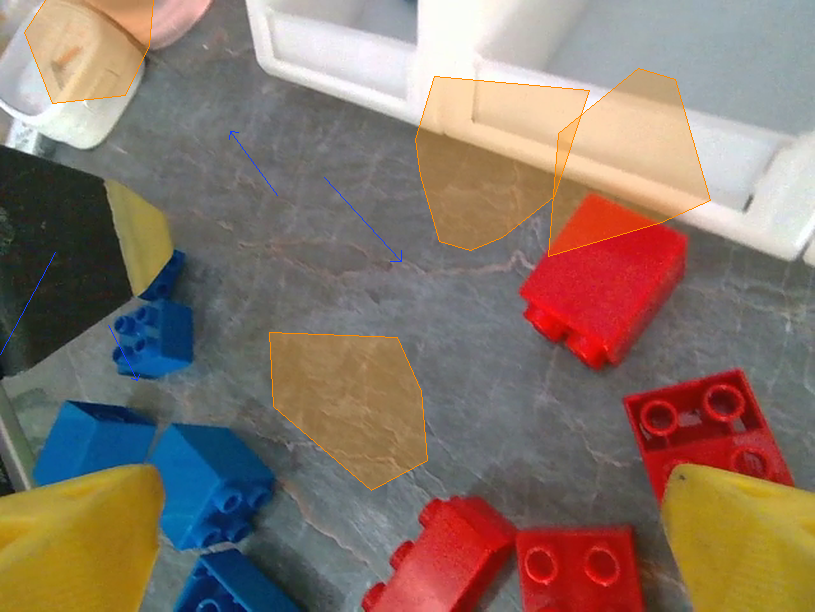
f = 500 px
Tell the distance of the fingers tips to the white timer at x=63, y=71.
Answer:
39.7 centimeters.
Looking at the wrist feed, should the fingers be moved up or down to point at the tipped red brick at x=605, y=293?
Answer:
Up.
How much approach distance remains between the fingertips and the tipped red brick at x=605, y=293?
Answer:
5.9 centimeters.
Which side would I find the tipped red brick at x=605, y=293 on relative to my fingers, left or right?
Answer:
Right.
